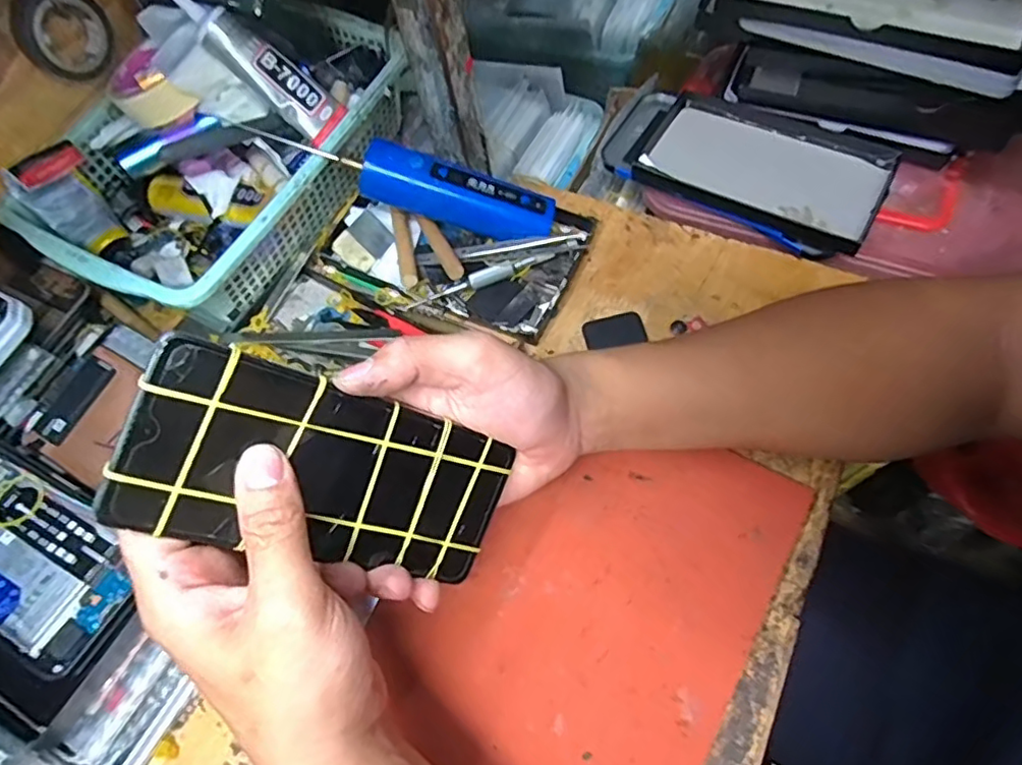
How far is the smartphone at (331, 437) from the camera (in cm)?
26.3
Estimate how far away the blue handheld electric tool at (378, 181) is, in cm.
42.1
